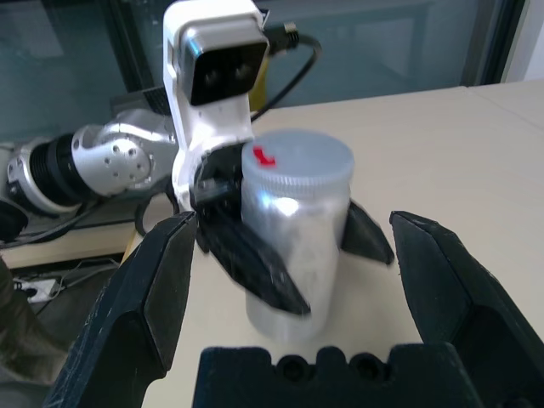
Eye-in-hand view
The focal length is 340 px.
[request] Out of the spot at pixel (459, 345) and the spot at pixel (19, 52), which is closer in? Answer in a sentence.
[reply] In this photo, of the spot at pixel (459, 345) and the spot at pixel (19, 52), the one closer to the camera is the spot at pixel (459, 345).
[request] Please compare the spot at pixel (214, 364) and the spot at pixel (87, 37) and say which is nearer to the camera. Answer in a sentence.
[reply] Of the spot at pixel (214, 364) and the spot at pixel (87, 37), the camera is closer to the spot at pixel (214, 364).
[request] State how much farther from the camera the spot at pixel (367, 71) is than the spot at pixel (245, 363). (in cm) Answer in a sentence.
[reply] Seen from the camera, the spot at pixel (367, 71) lies further off than the spot at pixel (245, 363) by about 125.5 cm.
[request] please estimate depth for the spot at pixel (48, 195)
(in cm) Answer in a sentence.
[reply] The photo places the spot at pixel (48, 195) at a depth of 25.2 cm.
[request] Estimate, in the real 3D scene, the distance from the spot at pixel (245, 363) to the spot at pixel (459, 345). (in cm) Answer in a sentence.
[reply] The real-world distance between the spot at pixel (245, 363) and the spot at pixel (459, 345) is approximately 5.5 cm.
